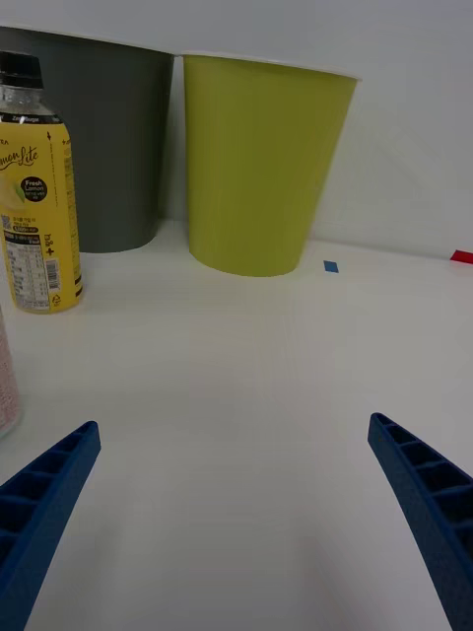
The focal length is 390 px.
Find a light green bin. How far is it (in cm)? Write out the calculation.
Location: (261, 162)
Edge pixels: (238, 274), (271, 64)
Apparent size = sqrt((271 - 238)**2 + (274 - 64)**2) = 213 px
True size ~ 22.5 cm
Distance = focal length * true size / apparent size = 390 * 22.5 / 213 = 41.2 cm
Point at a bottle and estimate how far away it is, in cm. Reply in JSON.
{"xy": [34, 187], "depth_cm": 30.2}
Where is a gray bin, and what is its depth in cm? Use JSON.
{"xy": [113, 148], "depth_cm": 43.2}
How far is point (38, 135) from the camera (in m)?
0.286
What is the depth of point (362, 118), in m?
0.544
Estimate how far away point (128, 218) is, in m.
0.488
